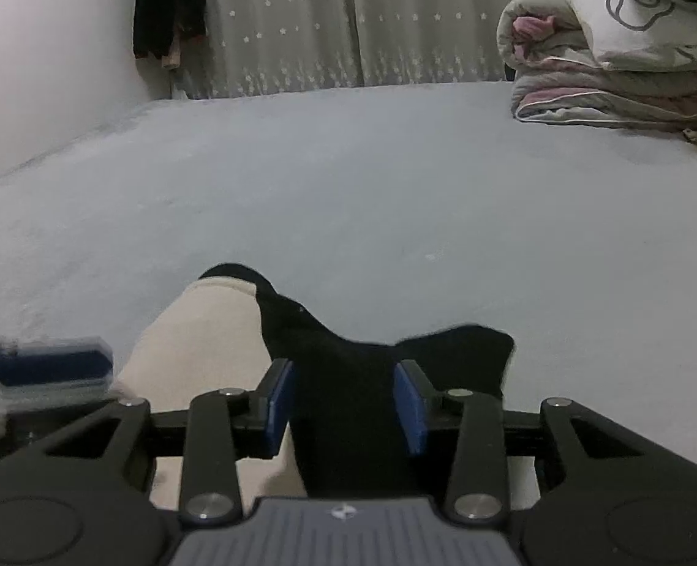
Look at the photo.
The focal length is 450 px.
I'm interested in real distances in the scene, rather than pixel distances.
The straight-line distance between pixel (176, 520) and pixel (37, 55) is 2.70 metres.
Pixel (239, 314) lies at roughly 0.22 metres from the camera.
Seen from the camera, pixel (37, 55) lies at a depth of 1.80 metres.
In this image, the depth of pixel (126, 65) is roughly 2.46 metres.
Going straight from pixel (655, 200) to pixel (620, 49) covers 0.36 metres.
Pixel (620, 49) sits 0.60 metres from the camera.
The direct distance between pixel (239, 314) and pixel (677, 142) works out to 0.78 metres.
